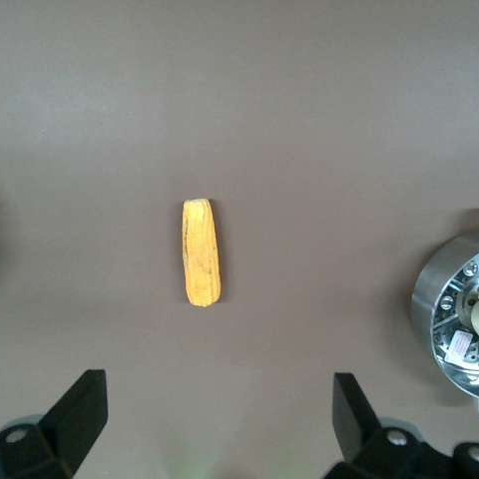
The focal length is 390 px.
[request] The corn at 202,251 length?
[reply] Roughly 15.3 cm at its longest.
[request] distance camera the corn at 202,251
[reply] Around 53.8 cm.
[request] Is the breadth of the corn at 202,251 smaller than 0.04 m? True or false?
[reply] false
